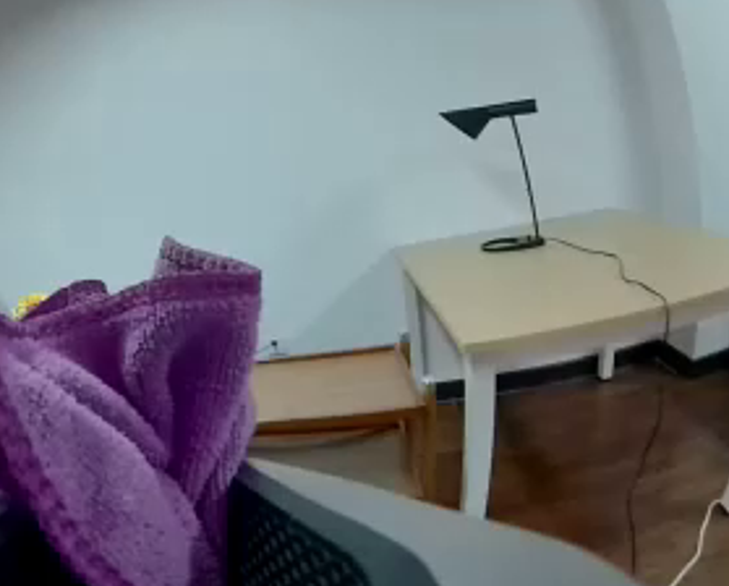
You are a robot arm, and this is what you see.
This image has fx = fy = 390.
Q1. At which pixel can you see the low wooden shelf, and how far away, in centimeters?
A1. x=333, y=391, 81 centimeters

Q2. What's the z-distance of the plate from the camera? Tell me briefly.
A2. I can't tell, because I don't see any plate.

